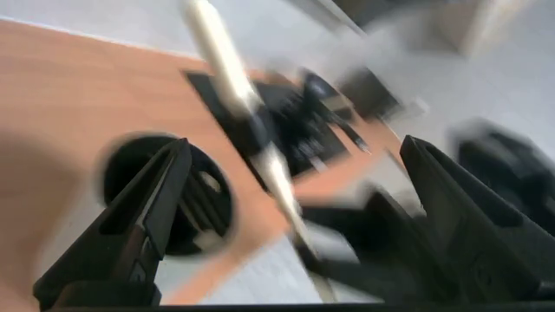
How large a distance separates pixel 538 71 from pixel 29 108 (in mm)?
2095

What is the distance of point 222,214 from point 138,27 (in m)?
0.634

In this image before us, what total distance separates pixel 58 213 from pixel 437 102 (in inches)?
80.51

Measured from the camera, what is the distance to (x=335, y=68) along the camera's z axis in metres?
1.529

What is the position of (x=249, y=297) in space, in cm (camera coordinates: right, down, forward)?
(-14.1, 66.5, 135.8)

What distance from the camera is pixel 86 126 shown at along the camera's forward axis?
474mm

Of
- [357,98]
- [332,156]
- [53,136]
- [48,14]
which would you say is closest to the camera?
[53,136]

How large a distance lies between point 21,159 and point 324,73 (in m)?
1.381

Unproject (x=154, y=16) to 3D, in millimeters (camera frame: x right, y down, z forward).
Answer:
(-314, -363, 709)

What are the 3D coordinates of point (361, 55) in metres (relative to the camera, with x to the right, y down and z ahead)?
(0.458, -0.582, 1.561)

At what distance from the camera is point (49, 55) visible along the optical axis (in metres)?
0.510

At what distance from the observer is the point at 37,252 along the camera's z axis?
0.326m

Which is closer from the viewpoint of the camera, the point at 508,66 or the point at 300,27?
the point at 300,27

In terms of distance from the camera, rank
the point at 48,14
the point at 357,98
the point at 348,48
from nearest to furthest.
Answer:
the point at 48,14 < the point at 348,48 < the point at 357,98

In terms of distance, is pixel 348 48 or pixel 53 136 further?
pixel 348 48

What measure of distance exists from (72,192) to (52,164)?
0.052 metres

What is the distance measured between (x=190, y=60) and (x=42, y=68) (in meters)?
0.446

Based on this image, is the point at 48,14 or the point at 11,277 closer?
the point at 11,277

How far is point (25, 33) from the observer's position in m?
0.503

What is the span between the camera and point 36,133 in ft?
1.340

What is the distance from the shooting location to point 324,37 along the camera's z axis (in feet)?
3.970

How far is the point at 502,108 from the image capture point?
5.519 ft

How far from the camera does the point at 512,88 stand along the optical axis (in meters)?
1.585
